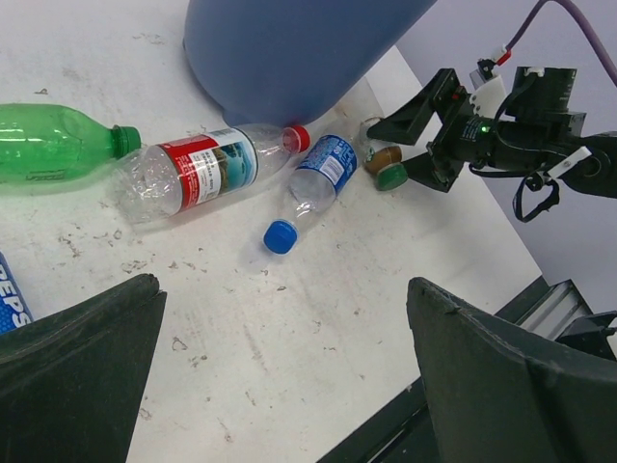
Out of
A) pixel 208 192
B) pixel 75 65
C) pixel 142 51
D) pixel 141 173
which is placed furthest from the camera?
pixel 142 51

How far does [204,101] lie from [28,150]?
0.732 feet

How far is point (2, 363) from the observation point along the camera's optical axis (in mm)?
69

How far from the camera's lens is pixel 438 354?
116 millimetres

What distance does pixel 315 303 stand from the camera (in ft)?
1.468

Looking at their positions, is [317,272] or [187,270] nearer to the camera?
[187,270]

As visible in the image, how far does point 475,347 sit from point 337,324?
366 mm

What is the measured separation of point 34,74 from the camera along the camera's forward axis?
390 mm

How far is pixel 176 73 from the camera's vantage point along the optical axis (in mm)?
487

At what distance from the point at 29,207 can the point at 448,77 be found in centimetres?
46.3

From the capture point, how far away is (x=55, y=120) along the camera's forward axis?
0.323 meters

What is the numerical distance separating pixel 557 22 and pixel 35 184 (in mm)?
771

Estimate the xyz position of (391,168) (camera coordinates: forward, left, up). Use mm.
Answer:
(571, -113, 86)

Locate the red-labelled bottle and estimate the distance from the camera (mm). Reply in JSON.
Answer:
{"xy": [200, 169], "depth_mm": 368}

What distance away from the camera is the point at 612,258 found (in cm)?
69.9

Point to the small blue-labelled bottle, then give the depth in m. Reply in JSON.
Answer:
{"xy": [322, 174], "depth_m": 0.460}

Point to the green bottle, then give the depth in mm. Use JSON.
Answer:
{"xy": [6, 140], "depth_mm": 301}

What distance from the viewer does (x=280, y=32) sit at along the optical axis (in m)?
0.384

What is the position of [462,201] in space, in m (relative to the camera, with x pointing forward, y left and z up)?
(0.703, -0.256, 0.050)

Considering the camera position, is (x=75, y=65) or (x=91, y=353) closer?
(x=91, y=353)
